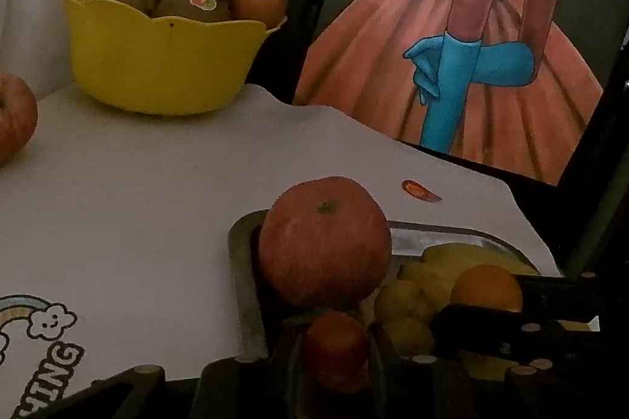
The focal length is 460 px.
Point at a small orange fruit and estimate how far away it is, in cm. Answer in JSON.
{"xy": [484, 285], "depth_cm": 18.4}
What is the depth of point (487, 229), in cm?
38.8
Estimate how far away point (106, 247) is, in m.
0.219
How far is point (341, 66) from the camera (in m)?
0.741
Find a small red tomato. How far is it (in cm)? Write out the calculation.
Pixel: (335, 343)
Edges: (316, 378), (355, 319)
Size in the image = √((355 − 316)² + (378 − 319)²) = 71 px
True size ≈ 2.4 cm
Distance from the camera = focal length × true size / size in the image = 460 × 2.4 / 71 = 15.5 cm
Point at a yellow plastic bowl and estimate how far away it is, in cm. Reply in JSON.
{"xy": [132, 62], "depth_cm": 31.3}
